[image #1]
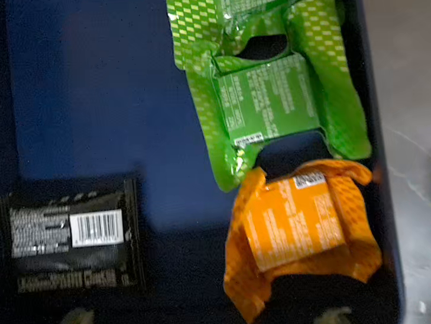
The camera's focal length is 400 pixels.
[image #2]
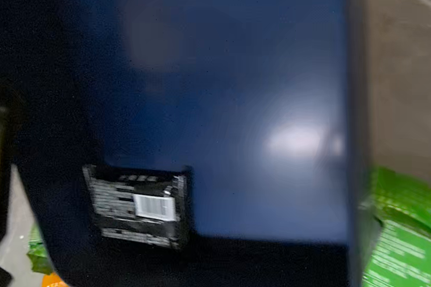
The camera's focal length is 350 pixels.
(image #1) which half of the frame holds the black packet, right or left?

Left

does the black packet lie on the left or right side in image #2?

Left

